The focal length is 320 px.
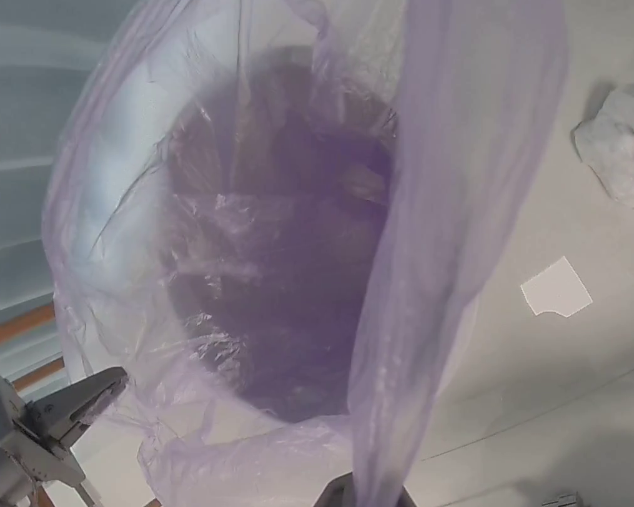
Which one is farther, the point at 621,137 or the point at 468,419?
the point at 468,419

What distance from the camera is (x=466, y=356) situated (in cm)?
35.4

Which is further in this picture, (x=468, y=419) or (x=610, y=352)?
(x=468, y=419)

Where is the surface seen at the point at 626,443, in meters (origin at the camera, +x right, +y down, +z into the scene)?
(0.384, 0.223, 0.242)

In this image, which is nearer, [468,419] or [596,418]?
[596,418]

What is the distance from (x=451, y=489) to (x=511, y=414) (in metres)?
0.19

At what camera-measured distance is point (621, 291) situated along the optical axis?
0.25 metres

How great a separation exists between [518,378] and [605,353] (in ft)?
0.36

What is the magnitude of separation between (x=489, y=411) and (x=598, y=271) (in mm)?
223

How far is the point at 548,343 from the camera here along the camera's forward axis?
0.973ft

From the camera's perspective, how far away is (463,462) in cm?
37.9

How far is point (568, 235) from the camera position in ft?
0.91

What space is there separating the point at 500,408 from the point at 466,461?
11.6 cm

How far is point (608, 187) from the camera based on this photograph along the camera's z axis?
0.772 ft

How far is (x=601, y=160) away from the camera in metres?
0.23

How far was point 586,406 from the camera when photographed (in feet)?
0.90

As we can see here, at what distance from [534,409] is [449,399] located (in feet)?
0.37

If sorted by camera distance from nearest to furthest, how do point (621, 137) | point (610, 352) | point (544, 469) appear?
point (621, 137), point (610, 352), point (544, 469)

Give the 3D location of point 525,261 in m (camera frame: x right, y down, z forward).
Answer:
(0.222, 0.001, 0.304)

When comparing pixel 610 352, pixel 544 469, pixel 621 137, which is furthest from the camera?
pixel 544 469

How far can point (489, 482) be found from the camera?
357 millimetres

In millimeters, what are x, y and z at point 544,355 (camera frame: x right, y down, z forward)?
(261, 110, 300)

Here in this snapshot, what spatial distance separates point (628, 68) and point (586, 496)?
0.54 meters
